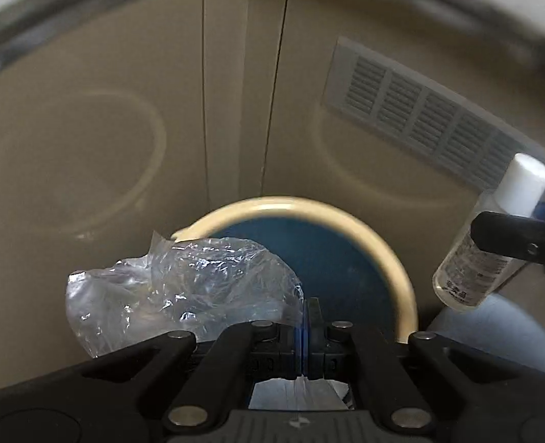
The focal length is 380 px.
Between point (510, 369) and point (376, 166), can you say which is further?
point (376, 166)

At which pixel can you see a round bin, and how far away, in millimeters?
(405, 282), 401 millimeters

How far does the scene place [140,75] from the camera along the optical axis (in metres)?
0.29

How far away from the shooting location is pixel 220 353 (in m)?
0.09

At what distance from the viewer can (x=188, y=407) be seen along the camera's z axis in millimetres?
64

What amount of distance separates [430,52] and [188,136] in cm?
26.2

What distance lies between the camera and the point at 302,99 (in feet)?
1.35

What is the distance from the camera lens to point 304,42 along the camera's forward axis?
1.176ft

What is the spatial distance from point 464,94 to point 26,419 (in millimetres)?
359

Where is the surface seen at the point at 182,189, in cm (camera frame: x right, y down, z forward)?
(-10.9, -3.8, 44.8)

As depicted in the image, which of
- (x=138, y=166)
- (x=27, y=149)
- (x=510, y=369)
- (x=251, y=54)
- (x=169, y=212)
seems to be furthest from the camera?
(x=169, y=212)

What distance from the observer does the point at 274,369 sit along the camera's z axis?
4.01 inches

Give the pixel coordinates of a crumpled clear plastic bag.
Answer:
(178,287)

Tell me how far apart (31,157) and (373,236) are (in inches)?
14.23

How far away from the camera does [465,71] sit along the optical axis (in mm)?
281

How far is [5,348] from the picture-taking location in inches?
10.97

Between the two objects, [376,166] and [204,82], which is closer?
[204,82]

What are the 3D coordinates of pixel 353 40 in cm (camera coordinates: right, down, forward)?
(7.4, -17.2, 32.6)

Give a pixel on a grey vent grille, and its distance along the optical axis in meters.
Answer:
(428, 114), 0.333 meters

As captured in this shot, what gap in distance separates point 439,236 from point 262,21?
319 mm
